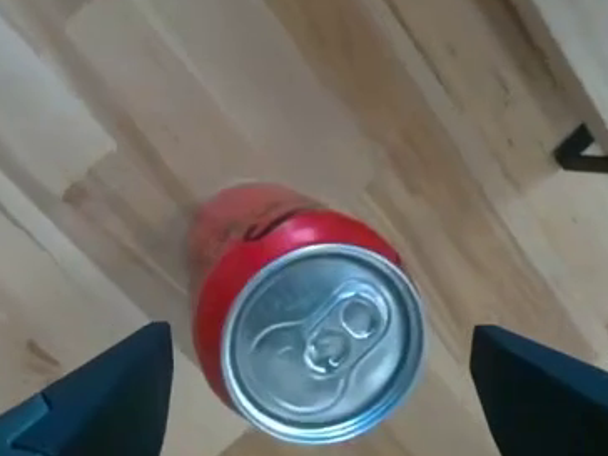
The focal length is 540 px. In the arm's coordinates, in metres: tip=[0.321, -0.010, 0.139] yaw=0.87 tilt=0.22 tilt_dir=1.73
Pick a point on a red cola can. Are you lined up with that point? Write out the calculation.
Red cola can: pixel (308, 328)
Going straight down, the gripper lands at: (310, 306)
Gap right in the picture ~ 0.000 m
Gap up in the picture ~ -0.006 m
Picture right, in the arm's axes = (cos(yaw), sin(yaw)) = (cos(0.87), sin(0.87)) = (0.645, 0.764)
Picture up, in the arm's axes = (-sin(yaw), cos(yaw)) = (-0.764, 0.645)
Move = gap right * picture right + gap up * picture up = 0.000 * (0.645, 0.764) + (-0.006) * (-0.764, 0.645) = (0.005, -0.004) m
Goal = tip + move = (0.321, -0.010) + (0.005, -0.004) = (0.326, -0.014) m
Length of the move = sqrt(0.005**2 + (-0.004)**2) = 0.006 m
Lined up (within 0.02 m)? 0.006 < 0.02, so yes
